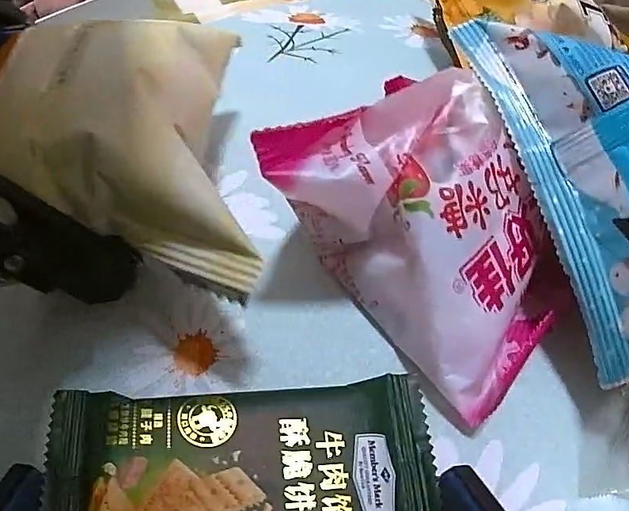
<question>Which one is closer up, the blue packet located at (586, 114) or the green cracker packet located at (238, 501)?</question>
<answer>Looks like the green cracker packet.</answer>
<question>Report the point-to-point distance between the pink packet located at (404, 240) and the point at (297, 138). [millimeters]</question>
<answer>About 36 mm, straight-line.</answer>
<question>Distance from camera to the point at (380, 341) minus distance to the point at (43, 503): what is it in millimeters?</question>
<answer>The point at (380, 341) is farther by 46 mm.</answer>
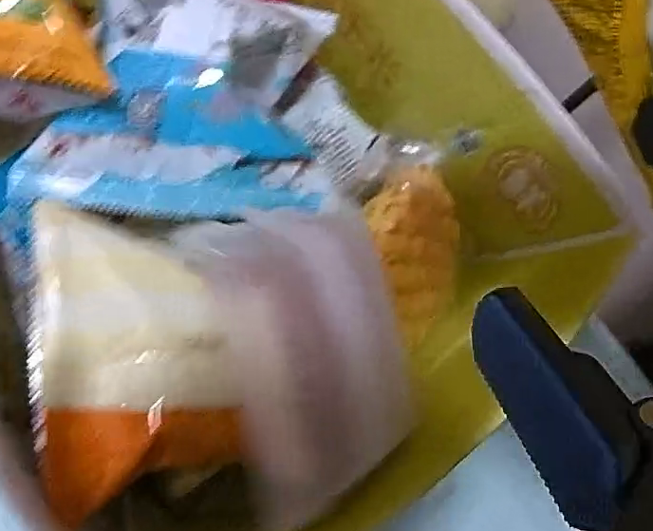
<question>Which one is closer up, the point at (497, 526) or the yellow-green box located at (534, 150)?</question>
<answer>Looks like the yellow-green box located at (534, 150).</answer>
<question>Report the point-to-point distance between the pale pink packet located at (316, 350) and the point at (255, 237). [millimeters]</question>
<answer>About 42 mm, straight-line.</answer>
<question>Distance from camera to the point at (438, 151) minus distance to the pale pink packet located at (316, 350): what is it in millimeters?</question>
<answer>The point at (438, 151) is farther by 126 mm.</answer>
